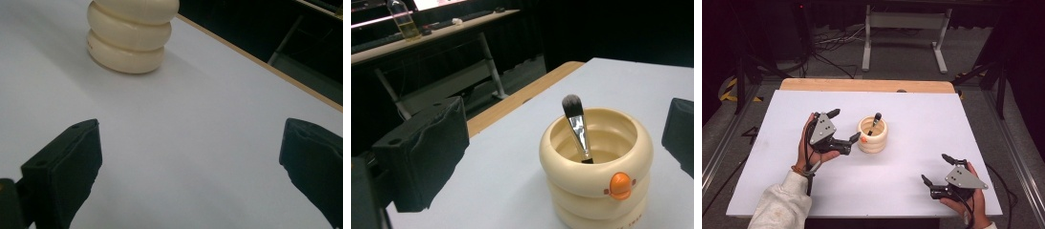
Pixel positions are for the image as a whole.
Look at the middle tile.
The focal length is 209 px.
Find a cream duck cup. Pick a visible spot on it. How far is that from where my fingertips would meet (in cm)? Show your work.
Where the fingertips would meet: at (568, 117), depth ≈ 11.2 cm
Cream duck cup: at (596, 165), depth ≈ 15.9 cm
Forward = object depth − fingertip depth = 15.9 − 11.2 = 4.7 cm
Right of the fingertips ≈ 2.6 cm
Down from the fingertips ≈ 3.7 cm
Straight-line distance = √(forward² + right² + down²) = √(4.7² + 2.6² + 3.7²) = 6.5 cm
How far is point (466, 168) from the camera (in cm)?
32.6
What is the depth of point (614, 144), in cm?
23.4
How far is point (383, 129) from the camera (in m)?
1.408
